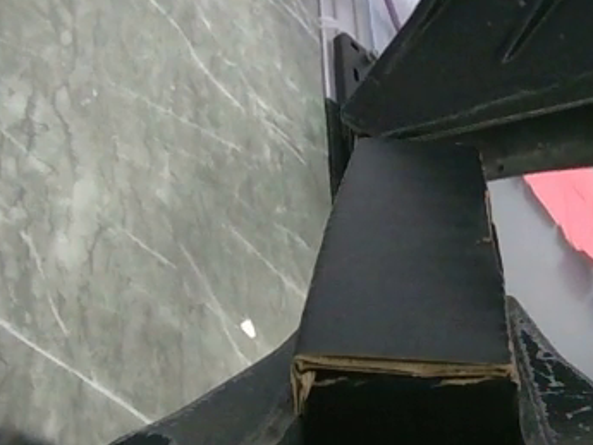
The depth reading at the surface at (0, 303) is 0.31 metres.
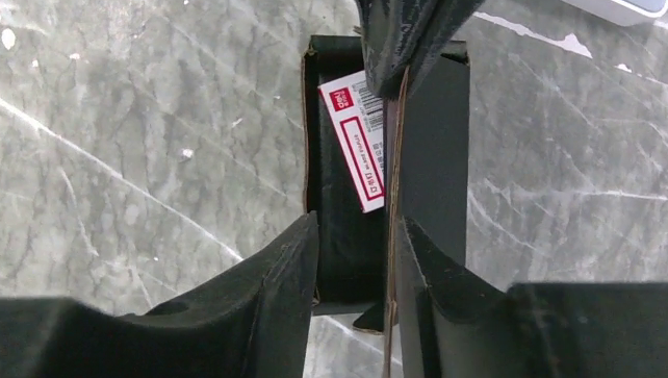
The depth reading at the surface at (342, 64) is 0.22 metres.
